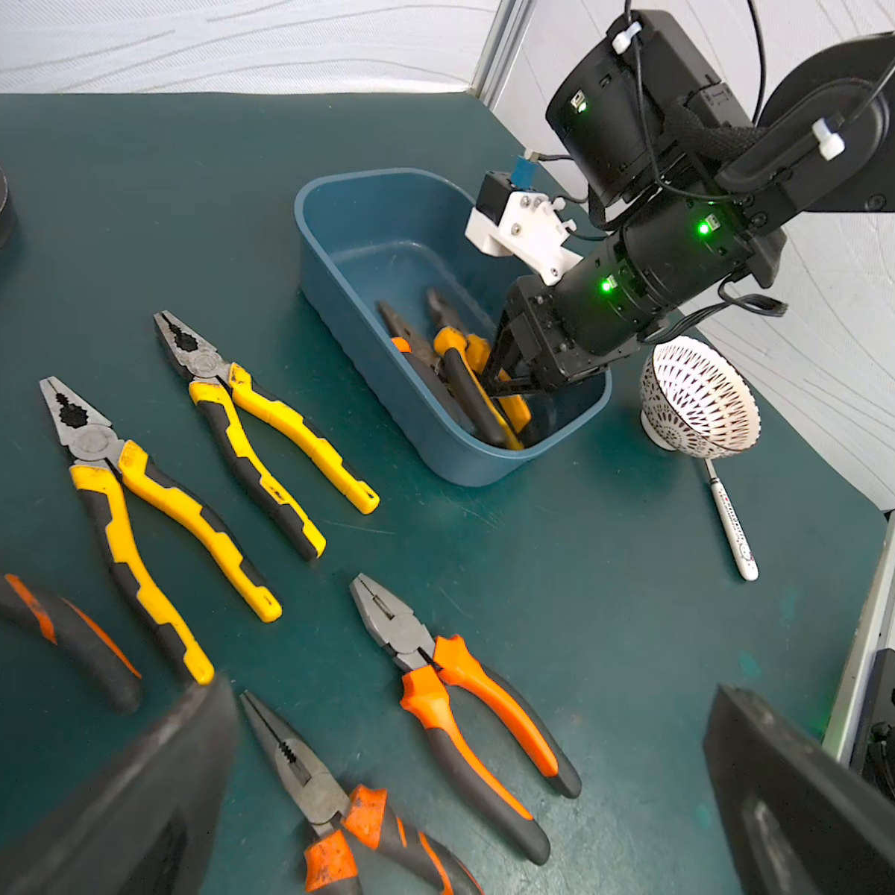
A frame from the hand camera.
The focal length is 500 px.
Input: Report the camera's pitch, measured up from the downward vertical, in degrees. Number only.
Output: 38
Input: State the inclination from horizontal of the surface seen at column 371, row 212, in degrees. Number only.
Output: 82
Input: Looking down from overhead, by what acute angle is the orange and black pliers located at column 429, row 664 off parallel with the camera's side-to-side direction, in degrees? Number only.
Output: 44
